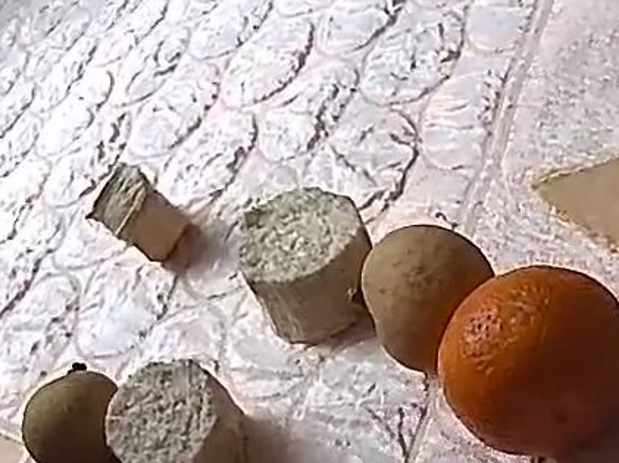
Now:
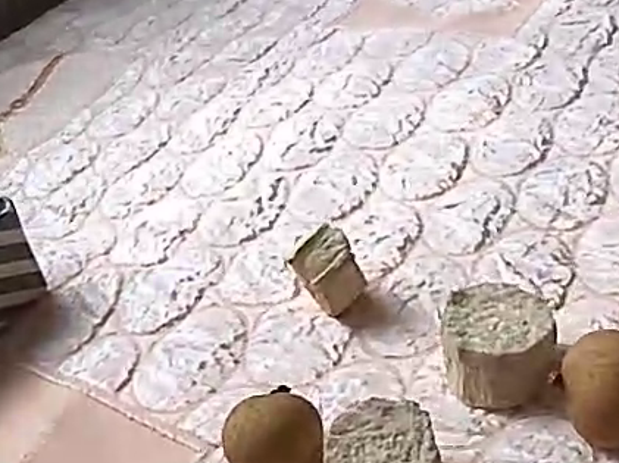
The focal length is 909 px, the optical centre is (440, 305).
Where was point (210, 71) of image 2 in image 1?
[77, 13]
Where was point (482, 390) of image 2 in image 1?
[291, 323]
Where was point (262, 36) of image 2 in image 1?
out of view
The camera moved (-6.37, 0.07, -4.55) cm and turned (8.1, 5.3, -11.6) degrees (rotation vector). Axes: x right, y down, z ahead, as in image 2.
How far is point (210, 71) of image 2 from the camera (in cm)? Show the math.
Same point in image 1: (77, 13)
Lens distortion: too large to triangulate
Depth ~ 42.3 cm
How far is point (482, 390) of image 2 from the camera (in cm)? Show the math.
Same point in image 1: (291, 323)
Lens distortion: small
Corrected for the turn = (291, 323) rotated by (-8.1, -5.3, 11.6) degrees = (188, 413)
Parallax in x = 188 - 482 = -294 px
Pixels from centre = 188 - 440 = -252 px
Depth = (focal length * move right - pixels from centre * move ahead) / parallax = (909 * (-6.37) - (-252) * (-4.55)) / (-294) = (-5790.33 - 1146.6) / (-294) = -6936.93 / (-294) = 23.6 cm
